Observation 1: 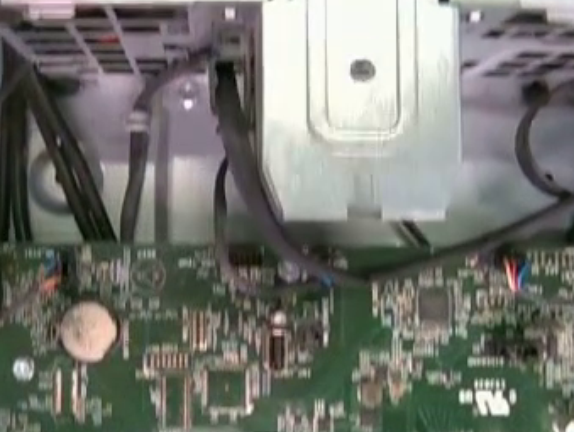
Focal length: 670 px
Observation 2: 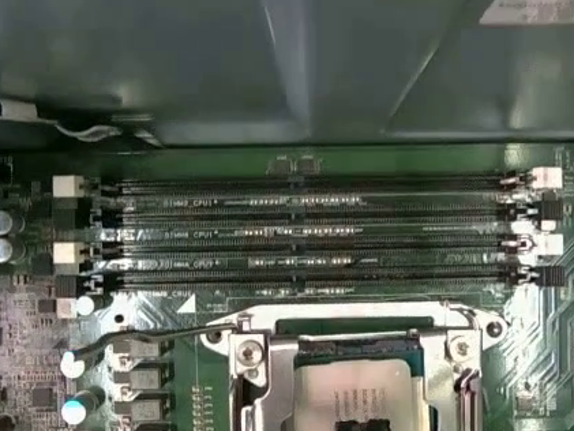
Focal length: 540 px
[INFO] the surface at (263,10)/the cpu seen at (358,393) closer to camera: The surface at (263,10)
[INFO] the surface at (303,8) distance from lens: 80 millimetres
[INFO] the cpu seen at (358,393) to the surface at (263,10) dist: 129 millimetres
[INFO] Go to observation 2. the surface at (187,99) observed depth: 139 millimetres
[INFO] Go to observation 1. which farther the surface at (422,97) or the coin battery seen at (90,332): The coin battery seen at (90,332)
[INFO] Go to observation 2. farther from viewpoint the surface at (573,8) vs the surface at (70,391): The surface at (70,391)
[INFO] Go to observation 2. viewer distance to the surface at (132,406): 178 millimetres
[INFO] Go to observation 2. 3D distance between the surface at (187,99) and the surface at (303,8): 65 millimetres
